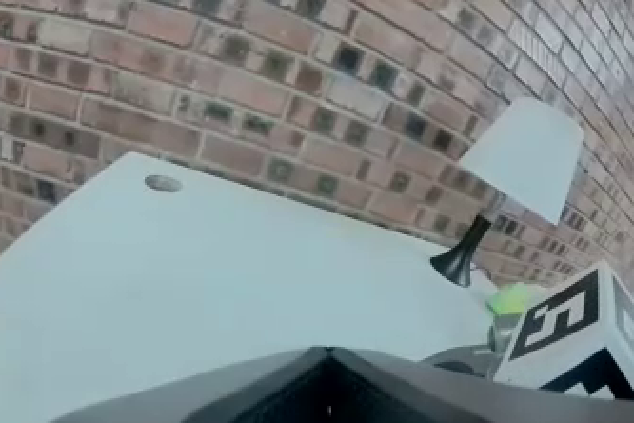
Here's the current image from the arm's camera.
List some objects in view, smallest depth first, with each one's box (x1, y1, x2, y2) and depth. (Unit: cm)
white table lamp: [430, 97, 583, 286], 39.8 cm
green object: [485, 282, 546, 316], 44.9 cm

